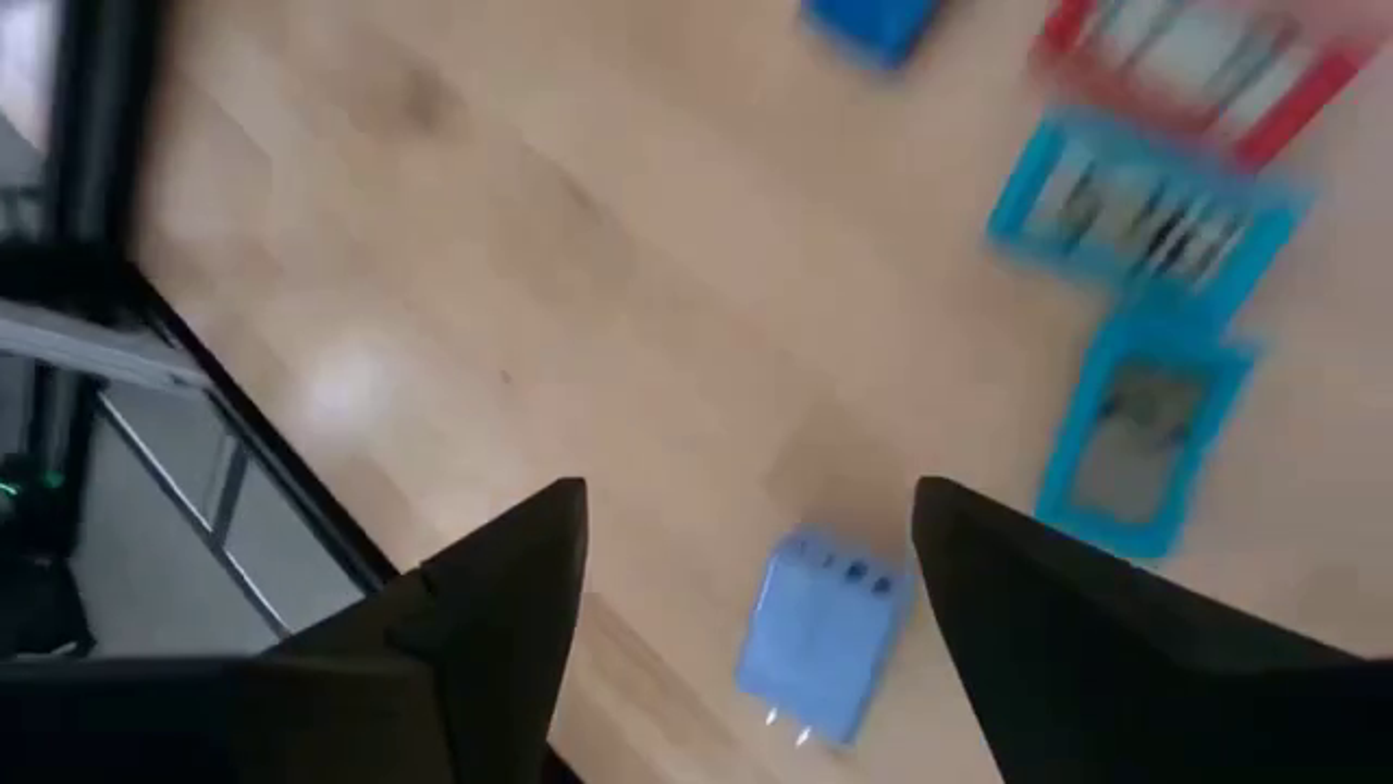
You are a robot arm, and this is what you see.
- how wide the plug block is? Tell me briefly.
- About 2 inches.
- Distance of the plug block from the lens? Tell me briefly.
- 9 inches, roughly.
